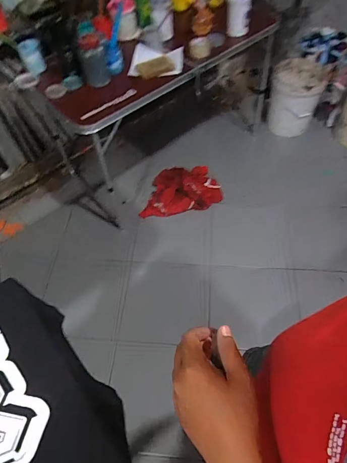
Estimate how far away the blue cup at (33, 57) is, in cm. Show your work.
Endpoints: (26, 39), (38, 76)
Physical span ≈ 17.0 cm
Span in pixels = √((38 − 26)² + (76 − 39)²) = 39 px
Focal length ≈ 330 px
Distance from the camera = focal length × physical span / span in pixels = 330 × 17.0 / 39 = 143.8 cm
